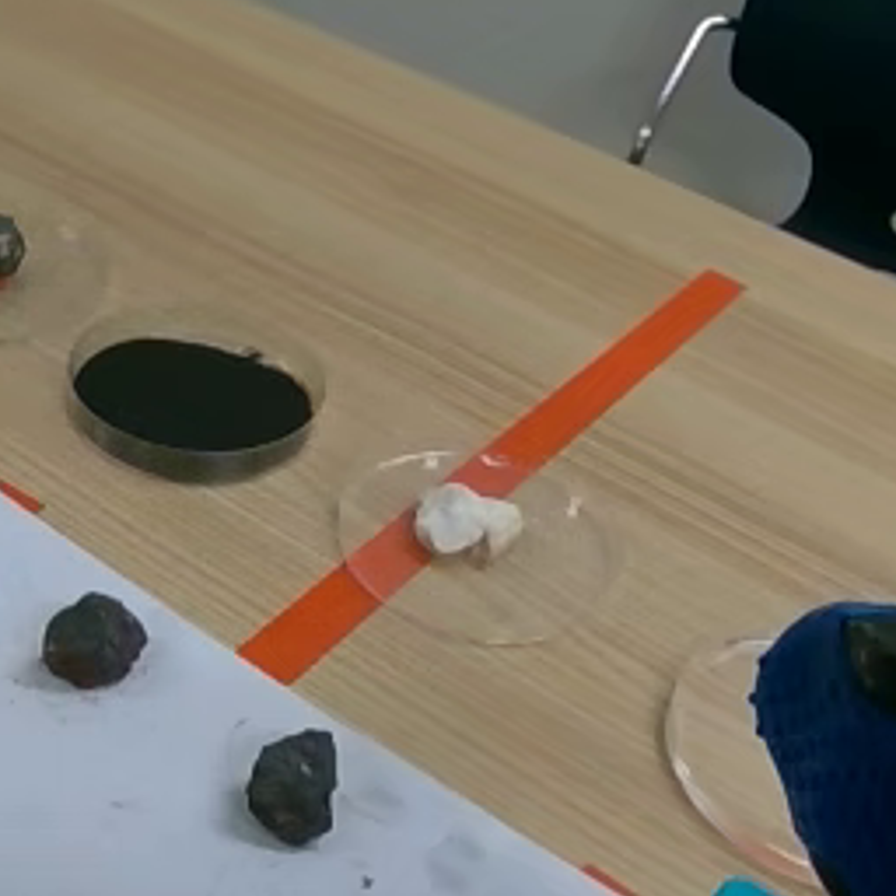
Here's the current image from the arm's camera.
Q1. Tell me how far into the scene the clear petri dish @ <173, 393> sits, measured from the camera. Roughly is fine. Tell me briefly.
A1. It's 48 centimeters away.

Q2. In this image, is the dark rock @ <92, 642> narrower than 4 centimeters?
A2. Yes

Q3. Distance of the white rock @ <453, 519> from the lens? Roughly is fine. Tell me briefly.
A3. 44 centimeters.

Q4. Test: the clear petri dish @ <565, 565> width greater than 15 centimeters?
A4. No

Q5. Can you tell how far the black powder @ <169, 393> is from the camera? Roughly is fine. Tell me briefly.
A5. It's about 48 centimeters away.

